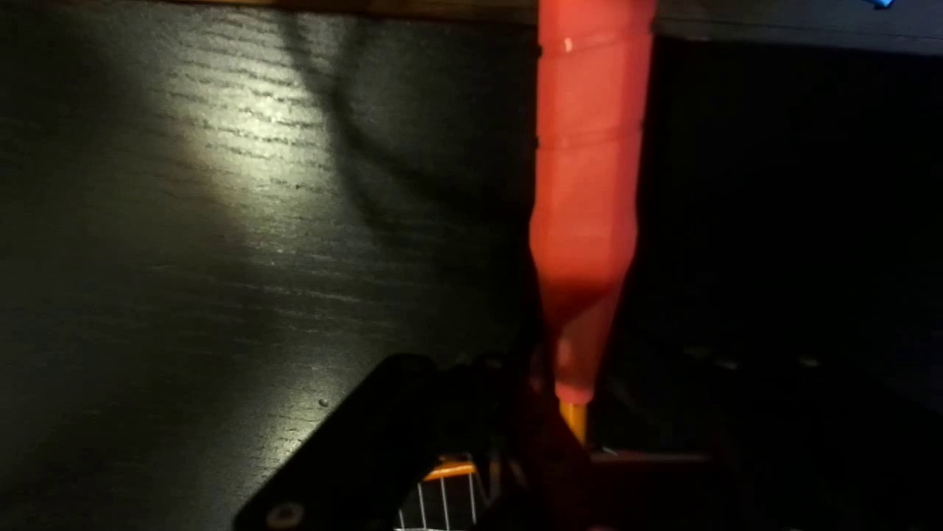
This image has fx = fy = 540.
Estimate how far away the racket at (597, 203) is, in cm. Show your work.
True span: about 2.7 cm
Edges: (534, 200), (636, 205)
Apparent span = sqrt((636 - 534)^2 + (205 - 200)^2) = 102 px
Distance = focal length * true span / apparent span = 540 * 2.7 / 102 = 14.3 cm
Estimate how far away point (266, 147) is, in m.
0.17
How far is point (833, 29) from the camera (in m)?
0.15
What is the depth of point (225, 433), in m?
0.22
